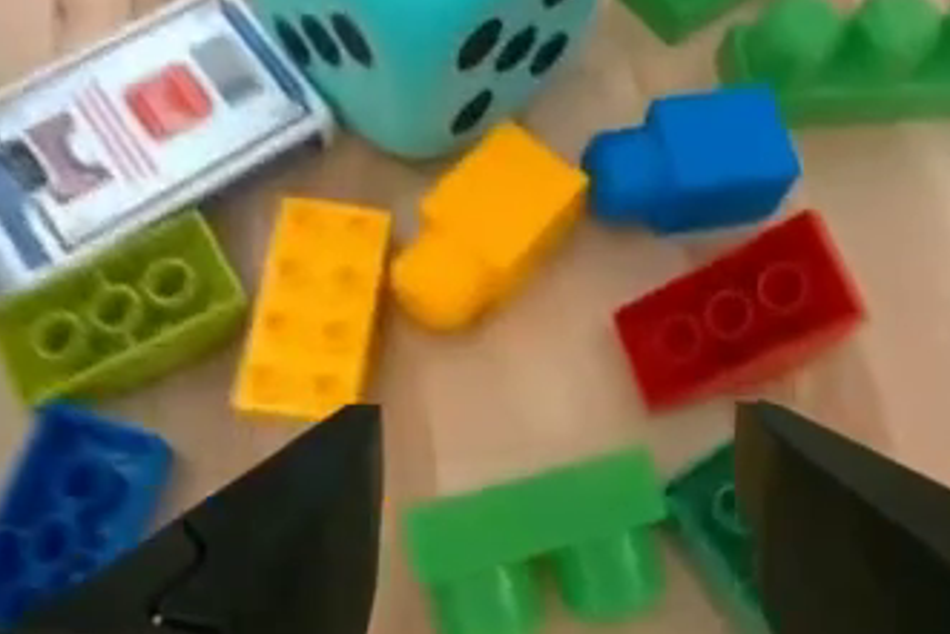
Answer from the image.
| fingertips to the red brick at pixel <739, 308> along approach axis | 14 cm |
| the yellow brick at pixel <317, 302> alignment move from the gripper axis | left: 6 cm and down: 4 cm |
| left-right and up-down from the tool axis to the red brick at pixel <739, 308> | right: 6 cm and down: 4 cm |
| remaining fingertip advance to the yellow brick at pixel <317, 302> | 14 cm |
